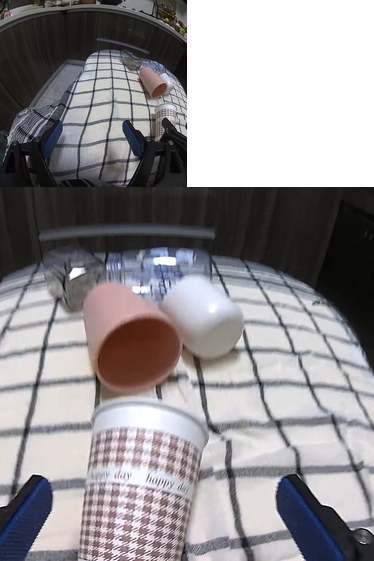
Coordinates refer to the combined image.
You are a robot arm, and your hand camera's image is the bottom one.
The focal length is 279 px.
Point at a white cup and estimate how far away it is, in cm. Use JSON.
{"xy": [205, 319], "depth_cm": 23.9}
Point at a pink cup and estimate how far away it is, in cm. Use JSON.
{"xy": [133, 341], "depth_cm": 24.3}
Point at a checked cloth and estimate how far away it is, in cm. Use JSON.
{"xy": [295, 414], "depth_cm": 23.6}
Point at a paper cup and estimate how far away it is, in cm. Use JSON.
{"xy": [144, 495], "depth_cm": 12.3}
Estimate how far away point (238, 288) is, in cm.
38.5
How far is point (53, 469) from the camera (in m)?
0.190
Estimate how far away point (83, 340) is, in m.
0.290
